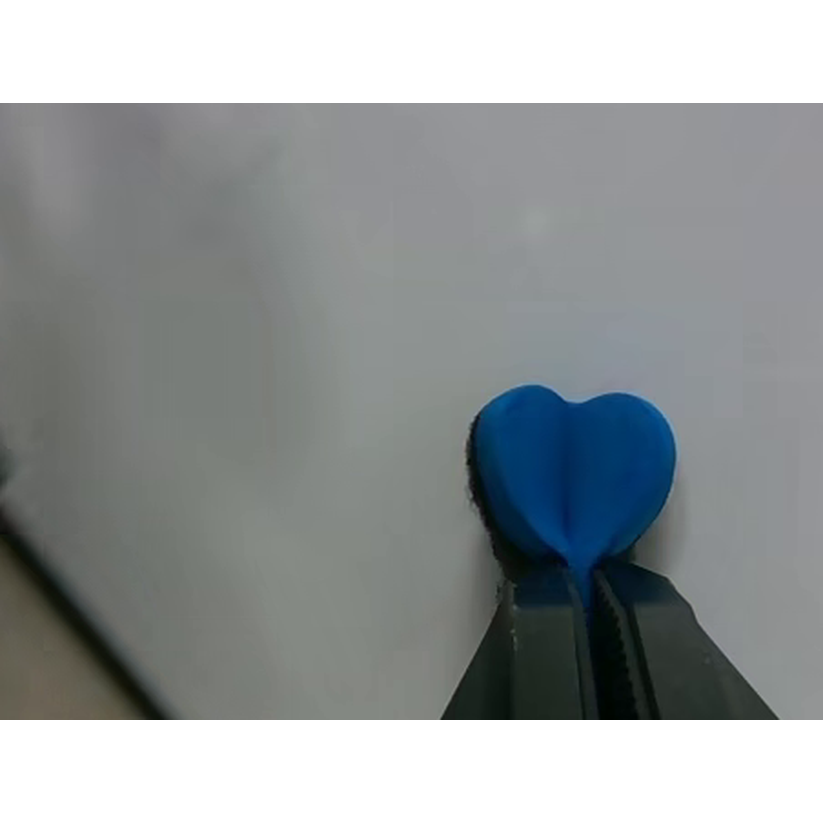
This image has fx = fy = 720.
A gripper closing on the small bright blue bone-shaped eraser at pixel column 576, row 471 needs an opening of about 0.03 m.
